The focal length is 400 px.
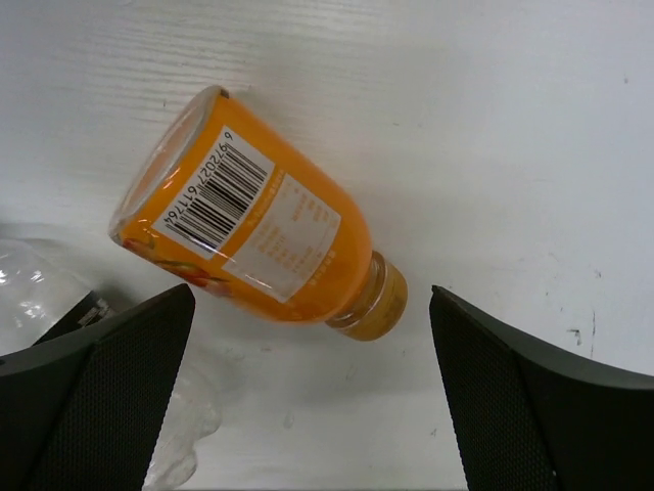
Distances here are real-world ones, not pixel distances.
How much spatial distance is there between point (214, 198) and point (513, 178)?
0.15 meters

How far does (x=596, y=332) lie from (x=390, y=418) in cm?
13.3

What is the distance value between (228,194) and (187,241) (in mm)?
19

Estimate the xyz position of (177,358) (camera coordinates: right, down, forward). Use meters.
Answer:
(-0.052, 0.037, 0.137)

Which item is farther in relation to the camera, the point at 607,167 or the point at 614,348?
the point at 614,348

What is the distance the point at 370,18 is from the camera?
16.4 cm

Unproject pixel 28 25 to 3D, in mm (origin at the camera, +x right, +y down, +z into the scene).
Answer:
(-115, -87, 152)

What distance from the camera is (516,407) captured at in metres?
0.08

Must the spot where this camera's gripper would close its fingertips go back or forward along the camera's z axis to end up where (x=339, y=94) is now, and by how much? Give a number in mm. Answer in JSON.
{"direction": "forward", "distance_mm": 24}

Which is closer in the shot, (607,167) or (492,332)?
(492,332)

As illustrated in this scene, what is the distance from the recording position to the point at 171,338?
131 millimetres

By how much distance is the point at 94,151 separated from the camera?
0.17 meters

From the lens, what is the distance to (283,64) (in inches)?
6.56

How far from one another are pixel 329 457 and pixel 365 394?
52mm

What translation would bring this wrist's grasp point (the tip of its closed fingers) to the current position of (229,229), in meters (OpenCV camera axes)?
(-0.023, -0.023, -0.031)

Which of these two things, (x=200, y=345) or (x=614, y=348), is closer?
(x=200, y=345)

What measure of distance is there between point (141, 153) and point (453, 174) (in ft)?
0.47

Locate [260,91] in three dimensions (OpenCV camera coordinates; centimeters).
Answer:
(-2.9, -6.8, 16.9)

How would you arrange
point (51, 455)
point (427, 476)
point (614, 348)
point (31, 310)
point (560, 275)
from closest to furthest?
point (51, 455) → point (31, 310) → point (560, 275) → point (614, 348) → point (427, 476)

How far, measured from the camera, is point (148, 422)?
0.12m

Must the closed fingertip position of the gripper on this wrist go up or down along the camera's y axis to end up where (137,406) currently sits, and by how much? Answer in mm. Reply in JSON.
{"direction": "down", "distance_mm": 26}

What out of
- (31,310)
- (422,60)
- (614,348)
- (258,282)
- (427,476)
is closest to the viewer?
(258,282)

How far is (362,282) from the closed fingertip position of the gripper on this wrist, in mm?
21

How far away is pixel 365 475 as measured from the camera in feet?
0.84

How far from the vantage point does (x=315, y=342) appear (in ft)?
0.71

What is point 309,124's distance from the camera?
0.18 meters

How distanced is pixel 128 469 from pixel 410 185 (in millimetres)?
155
